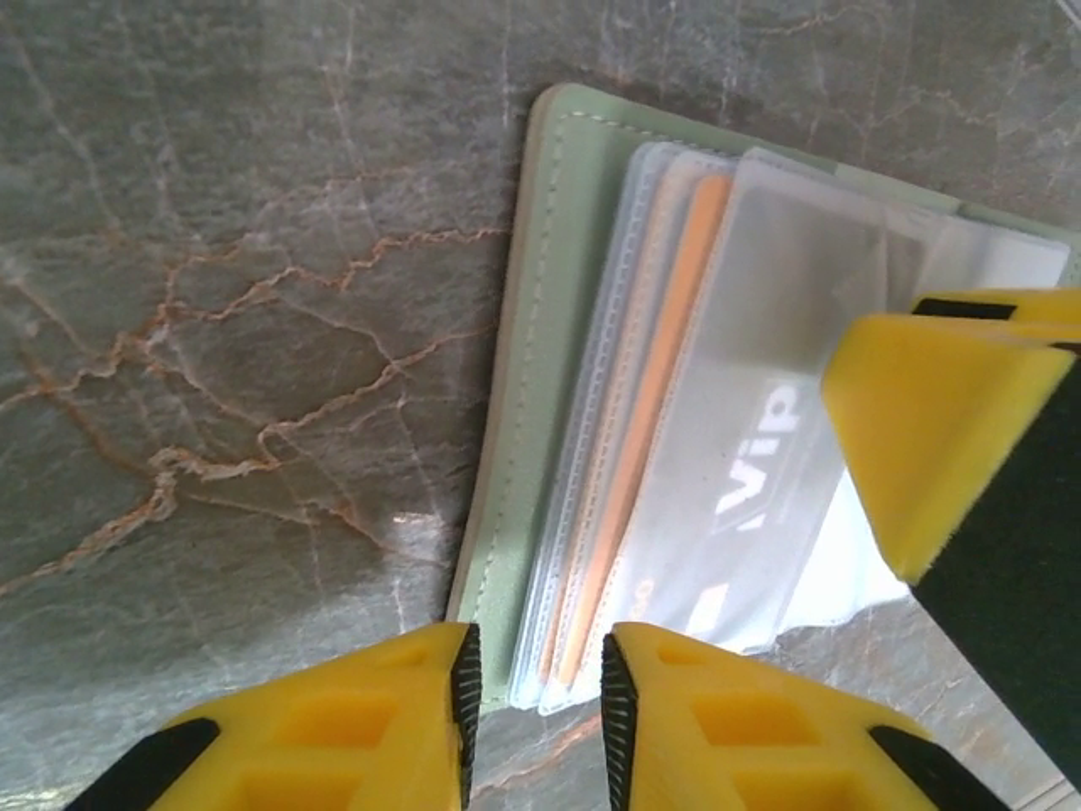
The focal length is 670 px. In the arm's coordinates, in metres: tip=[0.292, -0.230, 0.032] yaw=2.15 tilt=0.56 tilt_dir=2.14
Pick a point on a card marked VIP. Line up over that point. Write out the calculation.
Card marked VIP: pixel (744, 490)
Where the gripper would land: (481, 579)
Error right in the image ≈ 0.054 m
Error up in the image ≈ 0.000 m
Image right, in the arm's axes = (cos(yaw), sin(yaw)) = (cos(2.15), sin(2.15)) = (-0.547, 0.837)
Image up, in the arm's axes = (-sin(yaw), cos(yaw)) = (-0.837, -0.547)
Move = error right × image right + error up × image up = 0.054 × (-0.547, 0.837) + 0.000 × (-0.837, -0.547) = (-0.030, 0.045) m
Target = tip + move = (0.292, -0.230) + (-0.030, 0.045) = (0.262, -0.185) m
Length of the move = √((-0.030)² + 0.045²) = 0.054 m
Lined up before moving (within 0.02 m)? 0.054 ≥ 0.02, so no
